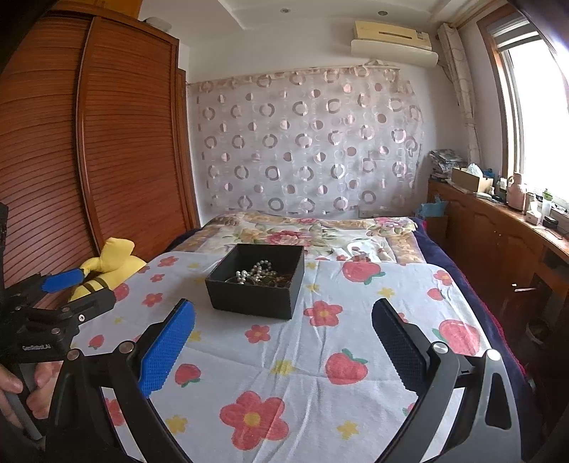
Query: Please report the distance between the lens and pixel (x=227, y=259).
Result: 0.367 meters
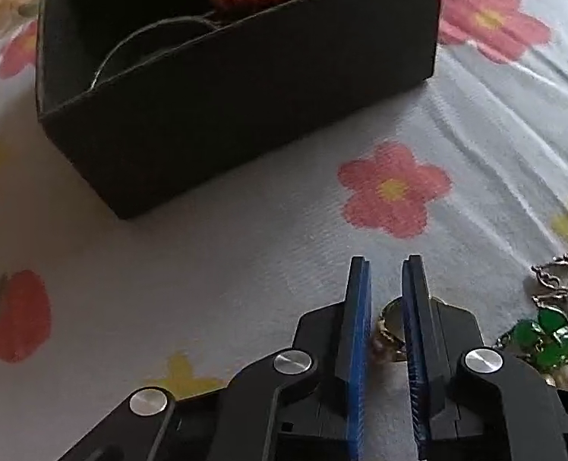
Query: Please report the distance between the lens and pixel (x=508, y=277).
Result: 0.125 meters
